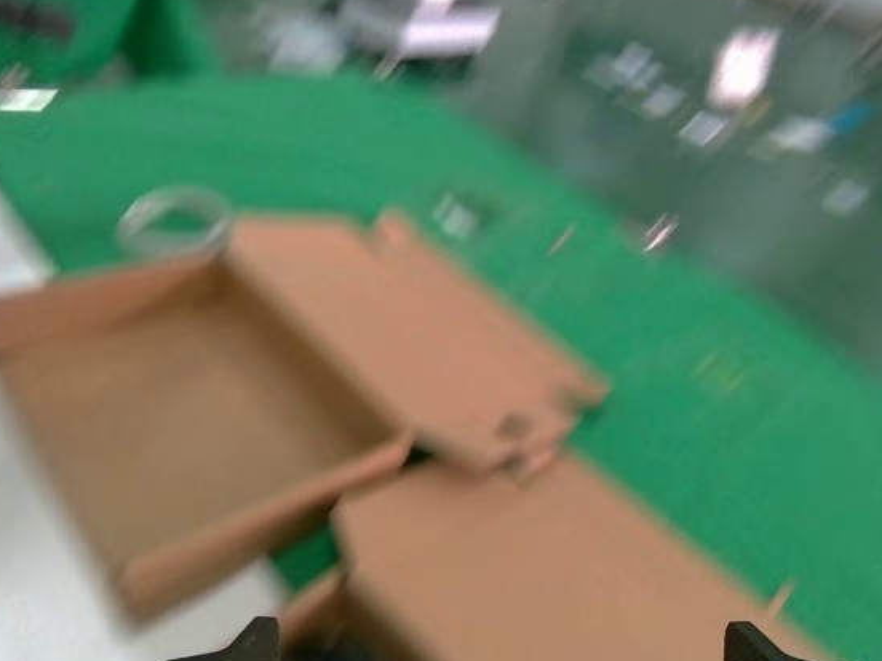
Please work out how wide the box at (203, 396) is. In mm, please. Approximately 383 millimetres
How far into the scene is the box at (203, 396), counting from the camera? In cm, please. Approximately 45.0 centimetres
